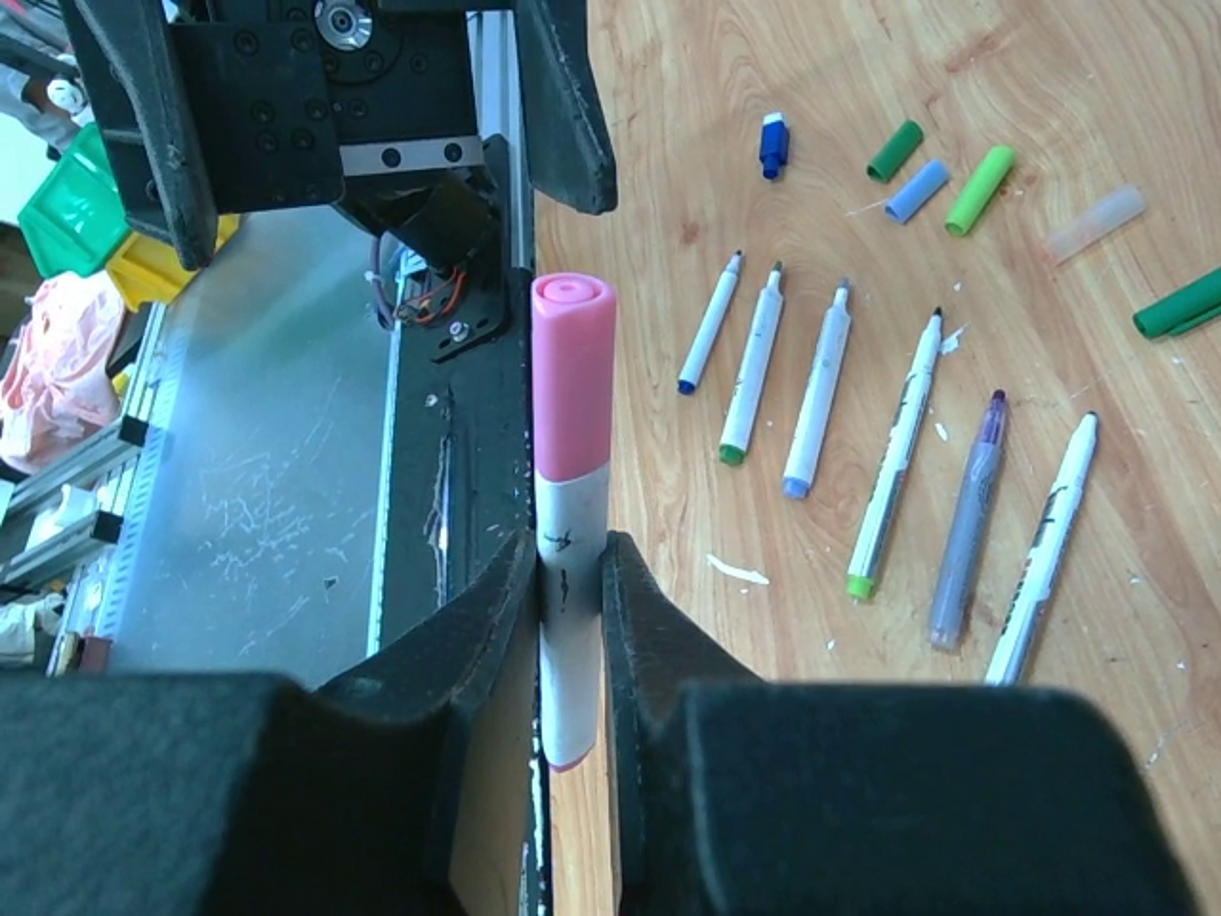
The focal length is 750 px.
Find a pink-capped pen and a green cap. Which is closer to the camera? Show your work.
Pink-capped pen: pixel (575, 306), depth ≈ 10.0 cm
Green cap: pixel (989, 172), depth ≈ 33.2 cm
Depths: 10.0 < 33.2
Closer: pink-capped pen
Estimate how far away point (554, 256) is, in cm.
50.4
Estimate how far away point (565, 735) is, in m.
0.154
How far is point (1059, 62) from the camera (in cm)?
34.5
